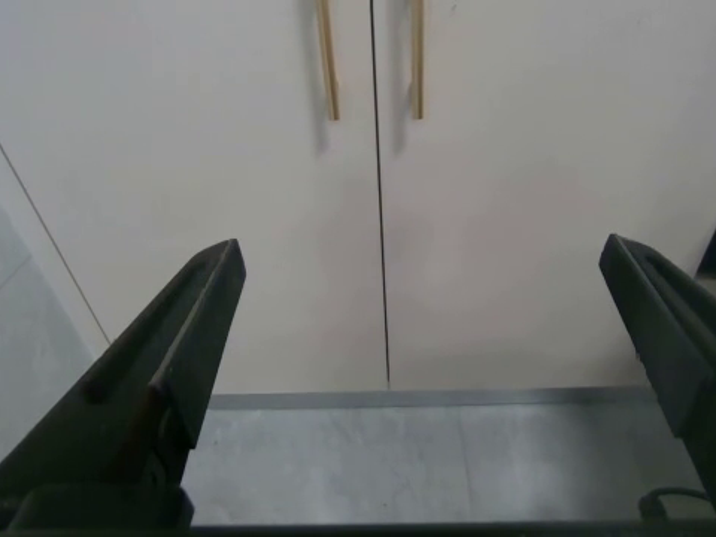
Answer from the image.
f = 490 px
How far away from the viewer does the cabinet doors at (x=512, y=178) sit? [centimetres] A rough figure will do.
53 centimetres
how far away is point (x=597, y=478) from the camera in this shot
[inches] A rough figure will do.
29 inches
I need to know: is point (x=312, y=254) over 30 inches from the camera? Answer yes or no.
No
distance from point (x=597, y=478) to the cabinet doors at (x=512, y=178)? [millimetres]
520 millimetres
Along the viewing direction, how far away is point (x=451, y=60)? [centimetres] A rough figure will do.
46 centimetres
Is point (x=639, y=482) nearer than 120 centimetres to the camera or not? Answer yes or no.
Yes
